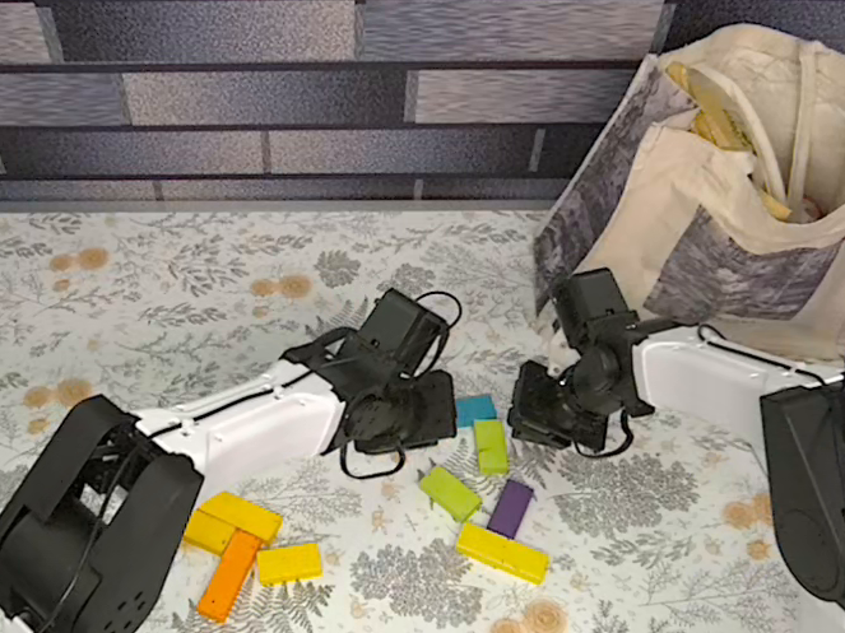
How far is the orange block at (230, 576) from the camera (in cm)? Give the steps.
Actual size ≈ 9.0 cm
Edge pixels: (208, 619), (251, 533)
Size in the image = √((251 - 208)² + (619 - 533)²) = 96 px
Focal length ≈ 920 px
Depth = focal length · actual size / size in the image = 920 · 9.0 / 96 = 86.2 cm
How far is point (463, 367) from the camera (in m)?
1.08
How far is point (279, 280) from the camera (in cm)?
116.0
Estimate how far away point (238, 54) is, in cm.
110.2
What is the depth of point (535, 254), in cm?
117.7
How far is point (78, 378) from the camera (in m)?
1.07
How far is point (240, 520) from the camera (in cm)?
94.7
